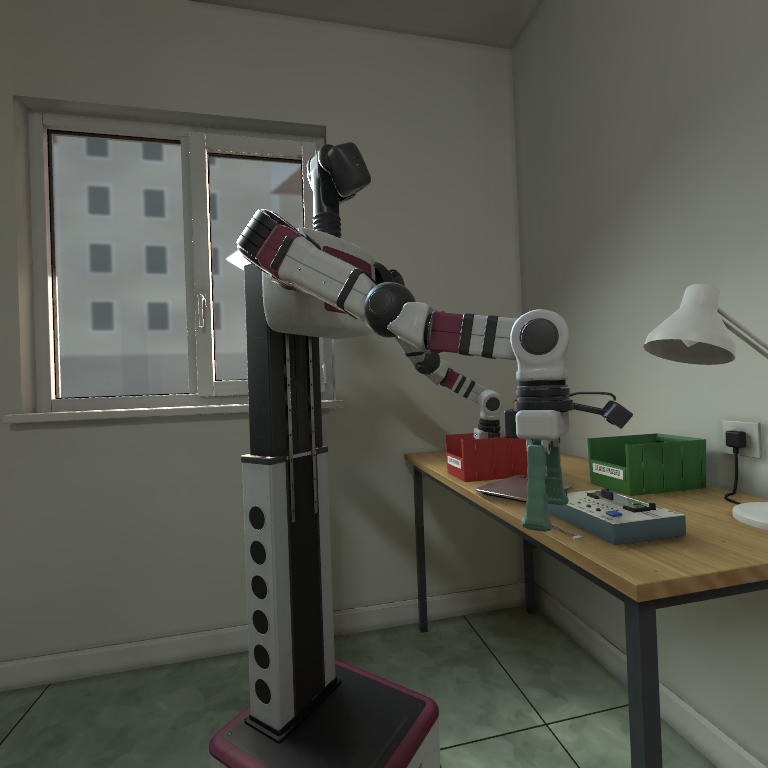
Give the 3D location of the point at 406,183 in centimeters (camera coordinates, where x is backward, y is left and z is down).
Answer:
(-184.1, -10.0, -88.8)

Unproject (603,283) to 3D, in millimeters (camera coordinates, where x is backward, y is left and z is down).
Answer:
(-1440, -761, -348)

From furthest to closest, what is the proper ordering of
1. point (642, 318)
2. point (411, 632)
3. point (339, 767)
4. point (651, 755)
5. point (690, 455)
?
point (411, 632) → point (642, 318) → point (690, 455) → point (339, 767) → point (651, 755)

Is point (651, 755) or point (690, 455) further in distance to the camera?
point (690, 455)

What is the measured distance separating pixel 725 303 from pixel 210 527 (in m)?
1.825

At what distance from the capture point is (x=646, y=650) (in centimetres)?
61.3

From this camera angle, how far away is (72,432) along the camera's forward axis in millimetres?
1546

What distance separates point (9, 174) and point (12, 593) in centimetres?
152.0

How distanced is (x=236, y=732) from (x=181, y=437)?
1001mm

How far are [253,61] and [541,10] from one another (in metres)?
1.213

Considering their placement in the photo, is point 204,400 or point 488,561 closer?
point 204,400

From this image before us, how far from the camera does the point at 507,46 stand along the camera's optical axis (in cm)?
194.4

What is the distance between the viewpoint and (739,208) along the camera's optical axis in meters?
1.000

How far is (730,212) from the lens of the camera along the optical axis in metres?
1.020

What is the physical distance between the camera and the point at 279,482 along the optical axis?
0.966 metres

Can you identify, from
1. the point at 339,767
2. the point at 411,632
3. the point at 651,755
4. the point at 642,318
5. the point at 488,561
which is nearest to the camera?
the point at 651,755

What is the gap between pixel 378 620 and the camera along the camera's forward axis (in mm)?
1767

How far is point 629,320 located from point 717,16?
0.773 meters

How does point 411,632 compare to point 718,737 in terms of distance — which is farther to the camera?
point 411,632

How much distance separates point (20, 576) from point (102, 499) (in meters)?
0.371

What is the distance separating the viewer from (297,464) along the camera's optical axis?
1016 millimetres

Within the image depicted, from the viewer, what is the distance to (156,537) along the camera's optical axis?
1.601m

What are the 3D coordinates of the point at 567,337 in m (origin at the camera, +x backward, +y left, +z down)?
(-0.483, -0.213, -0.054)
